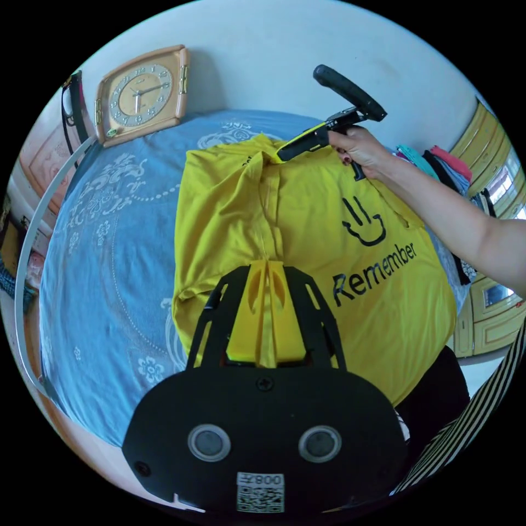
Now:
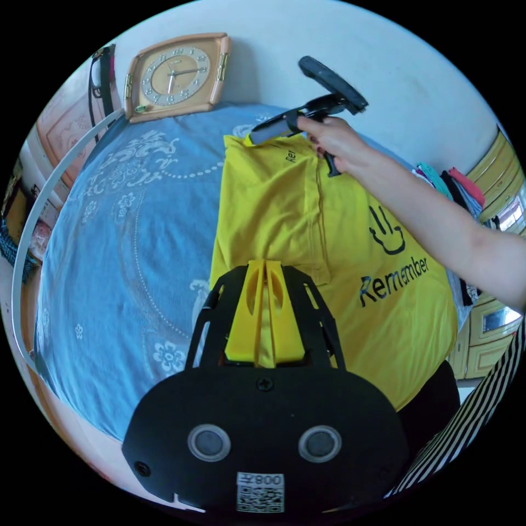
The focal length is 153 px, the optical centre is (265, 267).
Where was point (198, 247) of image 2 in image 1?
[165, 267]
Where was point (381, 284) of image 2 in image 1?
[359, 280]
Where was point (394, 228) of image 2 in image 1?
[372, 217]
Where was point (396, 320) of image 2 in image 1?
[380, 316]
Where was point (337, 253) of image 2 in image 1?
[304, 254]
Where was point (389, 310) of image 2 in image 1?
[371, 306]
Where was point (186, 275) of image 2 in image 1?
[156, 295]
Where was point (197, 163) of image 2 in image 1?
[163, 182]
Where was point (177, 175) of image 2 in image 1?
[145, 197]
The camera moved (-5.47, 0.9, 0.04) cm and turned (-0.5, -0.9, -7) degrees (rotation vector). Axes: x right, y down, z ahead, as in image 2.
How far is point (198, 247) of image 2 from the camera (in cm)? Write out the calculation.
Match in image 1: (165, 267)
Lens distortion: too large to triangulate
Depth by eye ≈ 22.2 cm
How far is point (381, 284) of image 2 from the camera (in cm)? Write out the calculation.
Match in image 1: (359, 280)
Lens distortion: too large to triangulate
Depth by eye ≈ 25.3 cm
